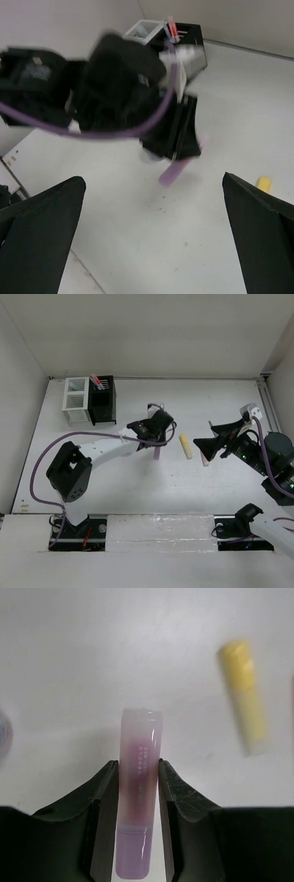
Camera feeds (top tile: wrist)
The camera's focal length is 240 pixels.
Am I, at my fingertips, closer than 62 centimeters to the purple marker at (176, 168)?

Yep

